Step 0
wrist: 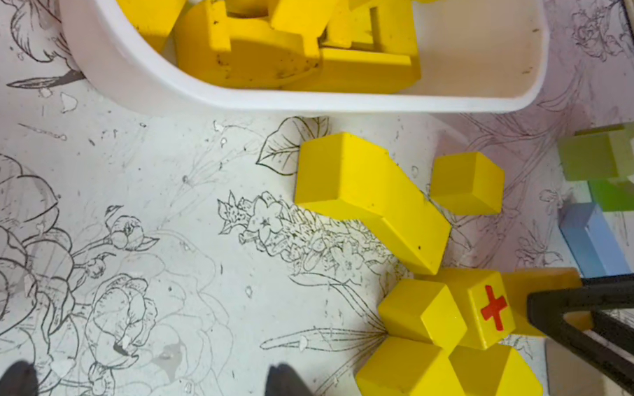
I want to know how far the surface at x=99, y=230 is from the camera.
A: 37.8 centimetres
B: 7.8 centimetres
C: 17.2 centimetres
C
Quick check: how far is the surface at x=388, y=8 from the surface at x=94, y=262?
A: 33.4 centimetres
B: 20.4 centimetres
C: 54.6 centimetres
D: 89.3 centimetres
B
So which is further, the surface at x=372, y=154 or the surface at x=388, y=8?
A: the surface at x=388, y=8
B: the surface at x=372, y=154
A
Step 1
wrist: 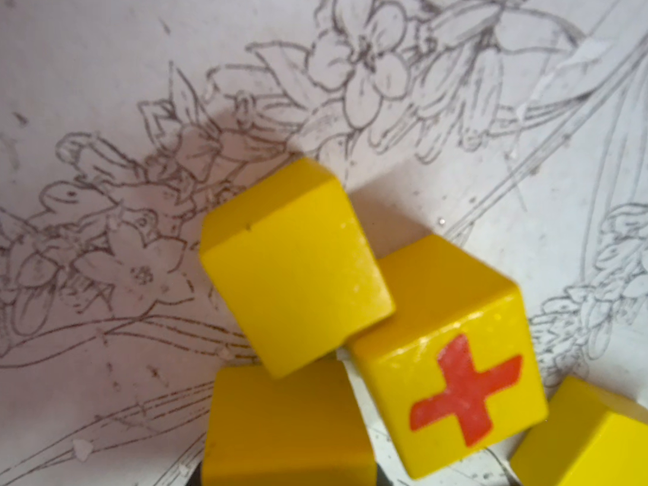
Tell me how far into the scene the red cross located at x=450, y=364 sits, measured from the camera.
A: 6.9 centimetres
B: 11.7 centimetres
A
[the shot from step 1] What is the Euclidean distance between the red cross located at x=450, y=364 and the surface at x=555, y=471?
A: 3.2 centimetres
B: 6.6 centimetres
B
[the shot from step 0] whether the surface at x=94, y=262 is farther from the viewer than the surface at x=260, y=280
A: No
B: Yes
A
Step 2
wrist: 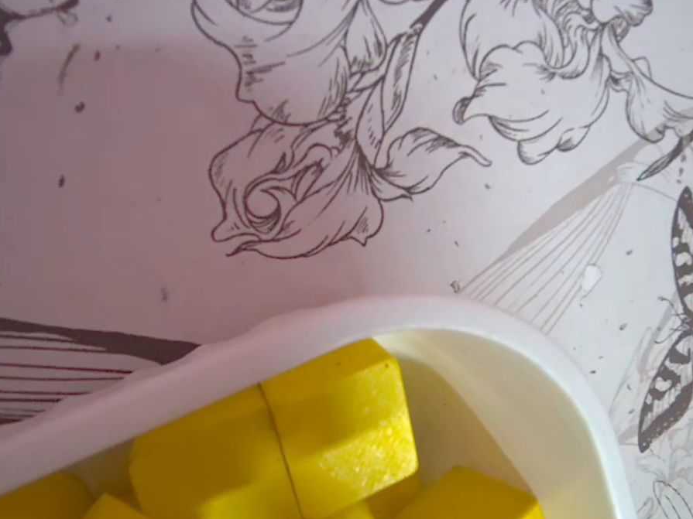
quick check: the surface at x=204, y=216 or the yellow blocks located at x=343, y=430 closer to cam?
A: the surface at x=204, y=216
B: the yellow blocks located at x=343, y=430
B
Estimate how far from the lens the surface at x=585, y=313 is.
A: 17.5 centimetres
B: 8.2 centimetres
A
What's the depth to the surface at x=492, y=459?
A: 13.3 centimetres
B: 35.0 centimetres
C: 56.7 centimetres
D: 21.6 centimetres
A
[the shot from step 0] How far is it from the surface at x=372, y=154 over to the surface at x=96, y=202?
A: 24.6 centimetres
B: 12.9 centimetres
B
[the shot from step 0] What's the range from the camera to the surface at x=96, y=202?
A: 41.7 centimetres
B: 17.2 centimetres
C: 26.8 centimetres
B
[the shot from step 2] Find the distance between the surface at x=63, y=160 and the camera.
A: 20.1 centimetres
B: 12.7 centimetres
B
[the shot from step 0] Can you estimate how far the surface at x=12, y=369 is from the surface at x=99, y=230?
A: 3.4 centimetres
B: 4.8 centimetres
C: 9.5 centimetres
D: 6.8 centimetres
C
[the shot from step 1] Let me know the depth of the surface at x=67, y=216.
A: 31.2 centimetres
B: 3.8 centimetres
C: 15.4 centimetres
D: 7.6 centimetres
D
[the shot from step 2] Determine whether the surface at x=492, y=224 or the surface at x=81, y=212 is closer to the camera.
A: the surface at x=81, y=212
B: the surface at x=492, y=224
A
